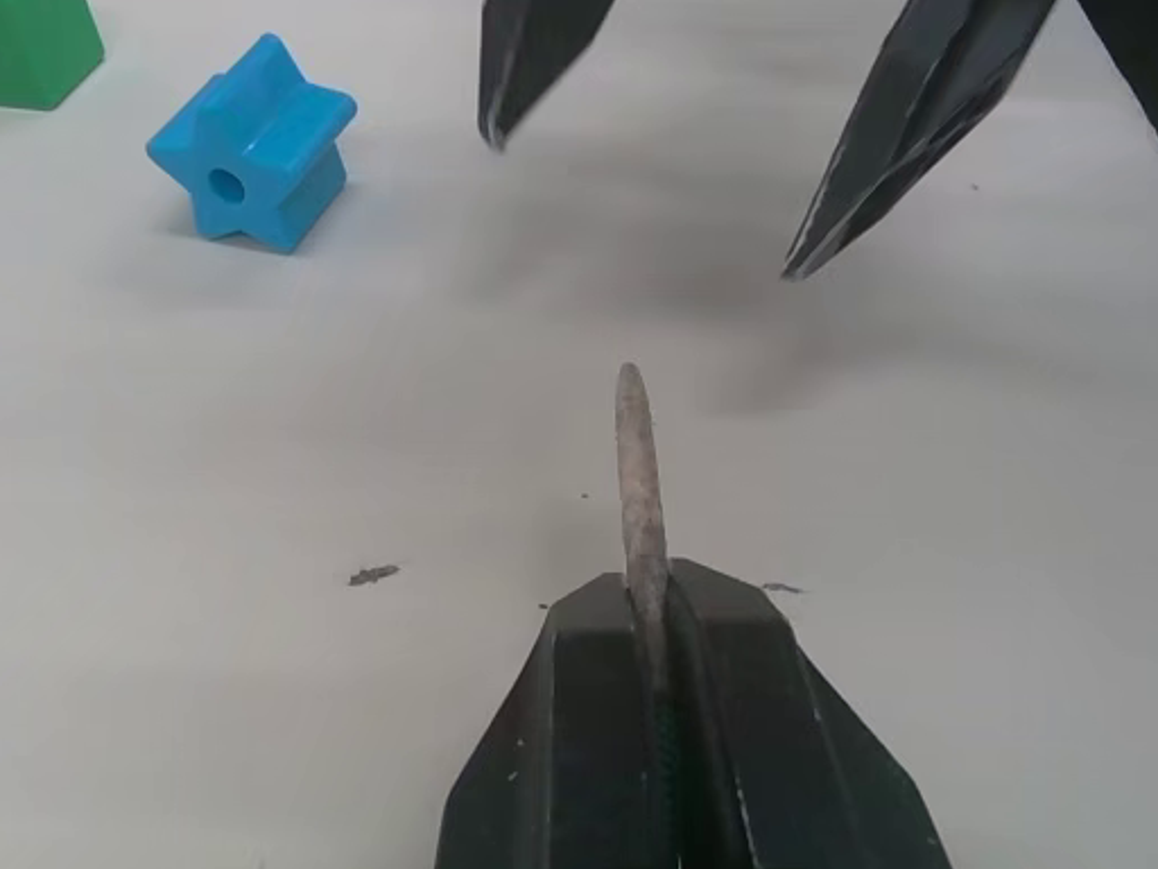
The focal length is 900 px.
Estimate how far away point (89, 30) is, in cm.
22.7
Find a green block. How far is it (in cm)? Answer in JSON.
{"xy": [12, 41], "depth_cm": 20.6}
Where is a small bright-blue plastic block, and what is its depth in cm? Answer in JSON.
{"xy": [254, 155], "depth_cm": 16.9}
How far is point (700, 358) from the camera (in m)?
0.163
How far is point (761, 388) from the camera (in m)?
0.159
